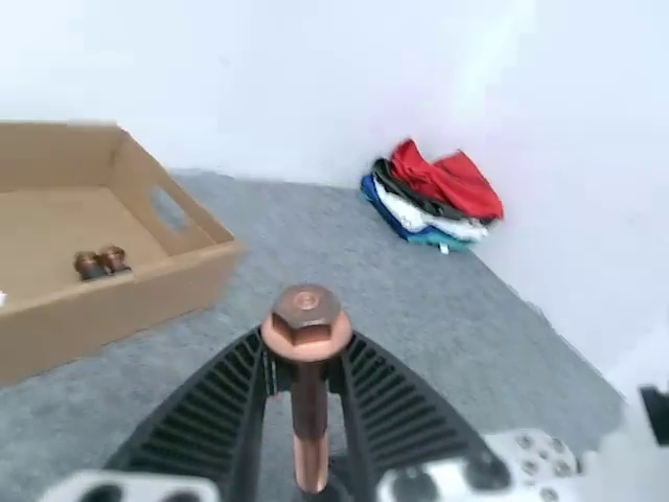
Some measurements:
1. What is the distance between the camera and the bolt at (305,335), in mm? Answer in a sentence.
The bolt at (305,335) lies at roughly 114 millimeters from the camera.
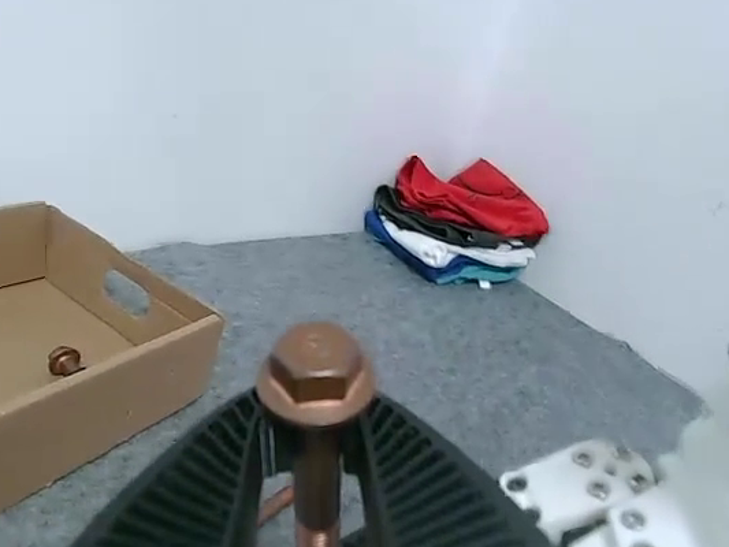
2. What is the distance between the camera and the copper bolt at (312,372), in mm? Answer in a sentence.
The copper bolt at (312,372) lies at roughly 114 millimeters from the camera.
